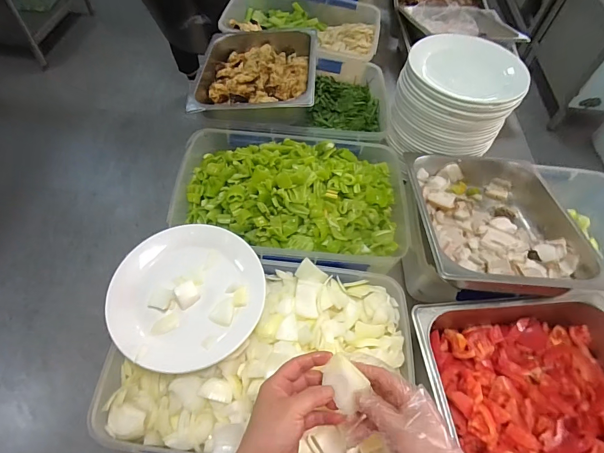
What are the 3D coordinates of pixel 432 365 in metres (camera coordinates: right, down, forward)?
(0.191, 0.205, 0.545)

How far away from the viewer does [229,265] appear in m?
0.59

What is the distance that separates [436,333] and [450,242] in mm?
160

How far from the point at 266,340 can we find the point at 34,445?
5.760 feet

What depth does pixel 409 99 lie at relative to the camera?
2.560ft

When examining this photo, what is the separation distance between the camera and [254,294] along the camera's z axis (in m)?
0.55

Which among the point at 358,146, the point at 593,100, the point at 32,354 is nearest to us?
the point at 358,146

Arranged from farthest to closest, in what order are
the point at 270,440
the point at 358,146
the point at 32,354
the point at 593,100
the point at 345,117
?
the point at 593,100 > the point at 32,354 > the point at 345,117 > the point at 358,146 > the point at 270,440

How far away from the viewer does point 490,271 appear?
0.59 m

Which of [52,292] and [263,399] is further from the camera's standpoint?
[52,292]

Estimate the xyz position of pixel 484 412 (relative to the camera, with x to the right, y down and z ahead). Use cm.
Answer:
(26.4, 27.1, 53.9)

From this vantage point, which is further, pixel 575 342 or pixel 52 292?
pixel 52 292

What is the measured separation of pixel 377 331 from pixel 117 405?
39.8 cm

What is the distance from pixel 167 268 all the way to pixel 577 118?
2668mm

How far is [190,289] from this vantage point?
1.800 ft

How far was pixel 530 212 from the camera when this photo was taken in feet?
2.56

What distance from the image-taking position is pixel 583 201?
83.8cm

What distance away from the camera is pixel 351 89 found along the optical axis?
3.104 feet

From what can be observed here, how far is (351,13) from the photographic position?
3.787 feet

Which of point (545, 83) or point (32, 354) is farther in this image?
point (545, 83)

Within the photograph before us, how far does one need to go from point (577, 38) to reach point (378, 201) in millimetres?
2280

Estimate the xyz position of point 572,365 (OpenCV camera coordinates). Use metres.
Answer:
(0.439, 0.226, 0.609)

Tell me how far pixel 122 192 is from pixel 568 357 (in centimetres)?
224.5
